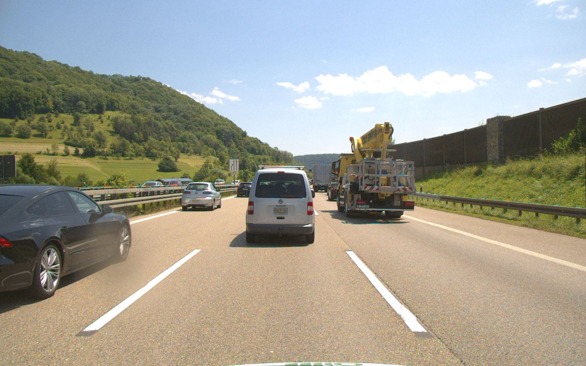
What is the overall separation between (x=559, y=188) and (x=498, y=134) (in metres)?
13.4

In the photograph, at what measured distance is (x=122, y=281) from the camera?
744cm

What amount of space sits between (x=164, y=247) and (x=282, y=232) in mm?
2727

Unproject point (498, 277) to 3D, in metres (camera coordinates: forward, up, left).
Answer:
(7.96, -1.50, -3.25)

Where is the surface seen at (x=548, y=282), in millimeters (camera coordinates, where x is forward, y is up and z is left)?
(7609, -1506, -3874)

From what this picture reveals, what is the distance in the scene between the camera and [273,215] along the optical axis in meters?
11.6

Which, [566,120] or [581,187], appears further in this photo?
[566,120]

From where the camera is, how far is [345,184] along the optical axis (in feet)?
74.5

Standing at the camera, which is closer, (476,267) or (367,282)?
(367,282)

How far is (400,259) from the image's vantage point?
9.82 metres

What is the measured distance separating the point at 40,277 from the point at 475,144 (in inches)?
1543

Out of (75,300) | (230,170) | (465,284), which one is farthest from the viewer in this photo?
(230,170)

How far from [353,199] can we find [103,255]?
13665 millimetres

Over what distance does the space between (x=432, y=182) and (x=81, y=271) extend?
4009 centimetres

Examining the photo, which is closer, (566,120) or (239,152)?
(566,120)

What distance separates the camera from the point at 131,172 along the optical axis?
77.9 feet

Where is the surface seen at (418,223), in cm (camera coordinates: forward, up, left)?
(1844, -153, -452)

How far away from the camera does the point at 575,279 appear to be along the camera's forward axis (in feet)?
25.4

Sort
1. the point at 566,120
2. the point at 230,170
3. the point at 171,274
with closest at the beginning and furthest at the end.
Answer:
the point at 171,274, the point at 566,120, the point at 230,170

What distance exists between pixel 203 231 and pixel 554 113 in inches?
928

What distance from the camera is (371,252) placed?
10.7 metres

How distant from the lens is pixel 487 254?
1036cm

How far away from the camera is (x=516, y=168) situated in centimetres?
3014
